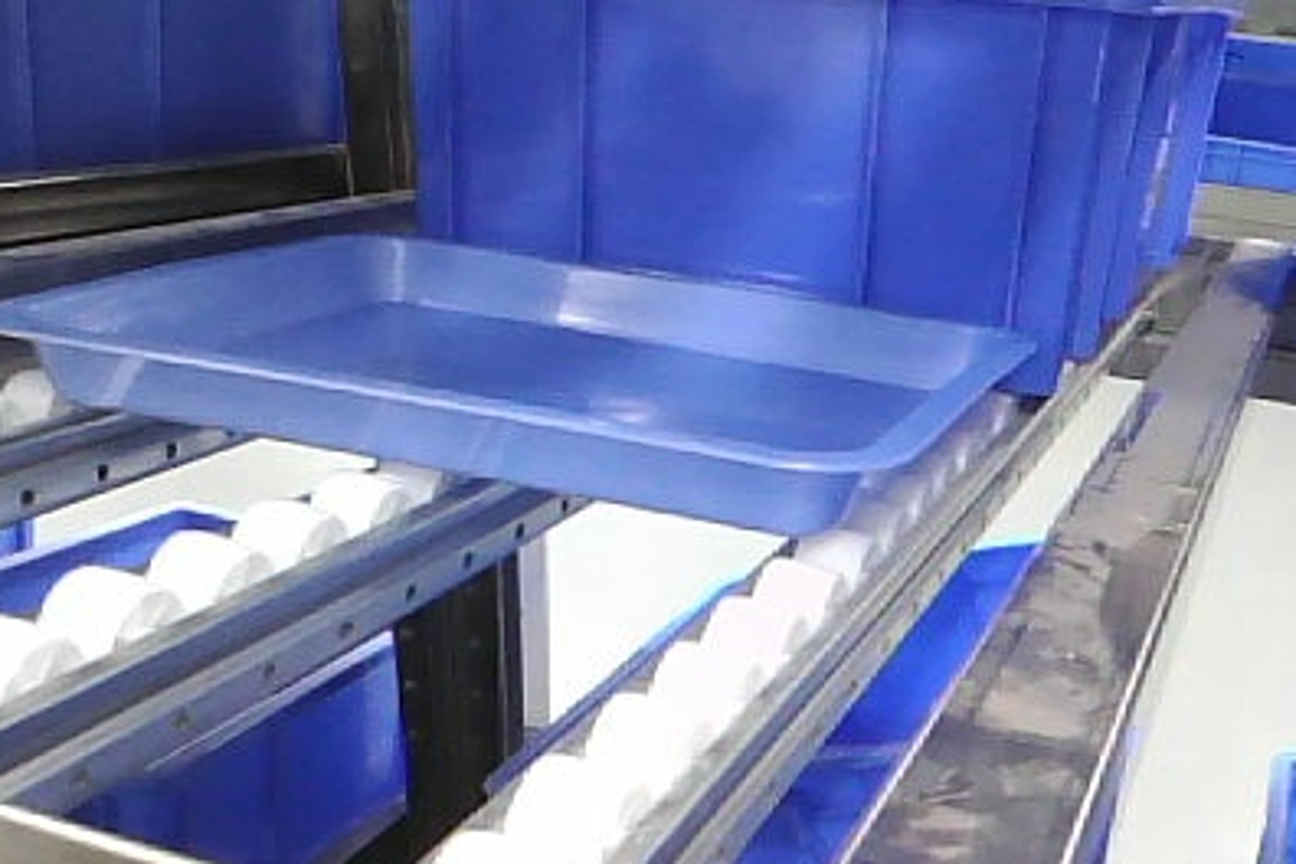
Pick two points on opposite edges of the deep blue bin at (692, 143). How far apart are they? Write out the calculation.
Real span: about 31.5 cm
Edge pixels: (419, 116), (1100, 184)
Span in the image = sqrt((1100 - 419)^2 + (184 - 116)^2) = 684 px
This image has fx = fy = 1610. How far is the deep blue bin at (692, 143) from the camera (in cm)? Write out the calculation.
Distance from the camera = focal length * real span / span in the image = 1610 * 31.5 / 684 = 74.1 cm
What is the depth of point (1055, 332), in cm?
68.7
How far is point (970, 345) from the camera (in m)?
0.66
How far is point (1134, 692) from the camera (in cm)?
37.8
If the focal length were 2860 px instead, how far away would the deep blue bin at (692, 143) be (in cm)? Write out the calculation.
Distance from the camera = focal length * real span / span in the image = 2860 * 31.5 / 684 = 131.7 cm
